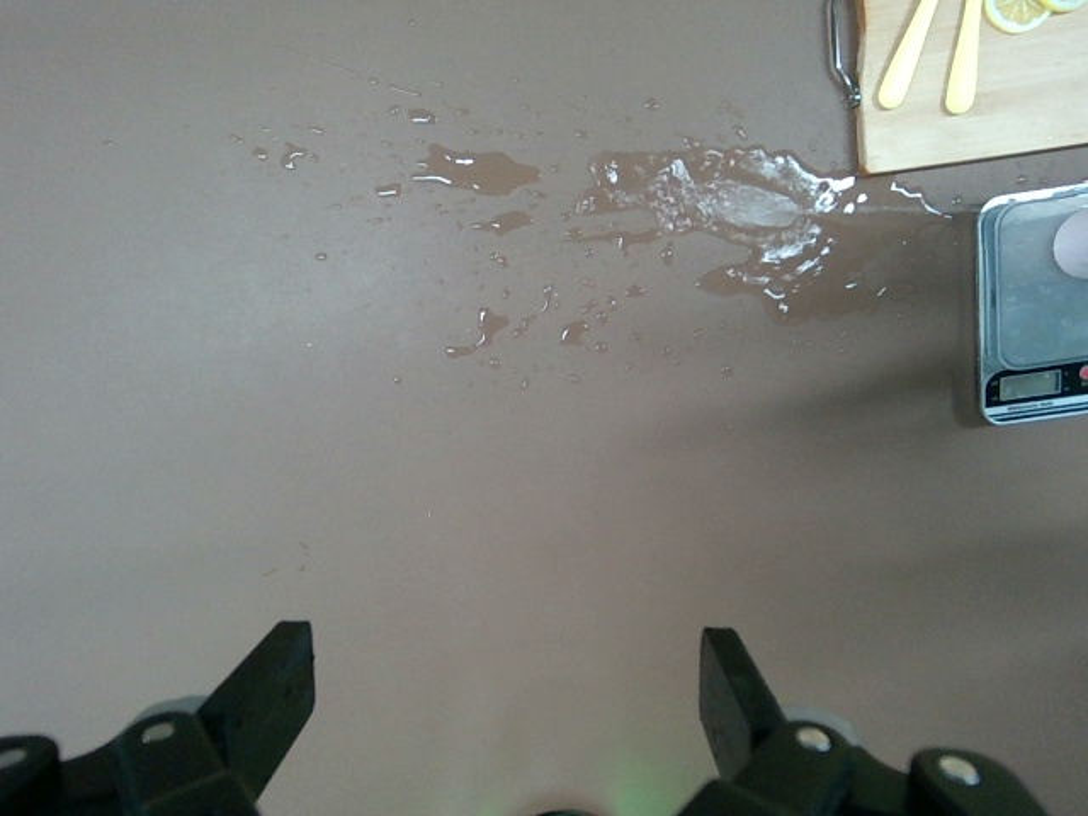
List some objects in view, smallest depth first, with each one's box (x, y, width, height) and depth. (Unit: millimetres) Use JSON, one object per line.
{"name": "yellow utensil", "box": [877, 0, 61, 109], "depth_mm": 543}
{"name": "yellow utensil", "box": [945, 0, 38, 114], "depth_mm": 547}
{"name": "wooden cutting board", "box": [857, 0, 231, 173], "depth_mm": 552}
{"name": "digital kitchen scale", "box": [978, 184, 110, 241], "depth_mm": 555}

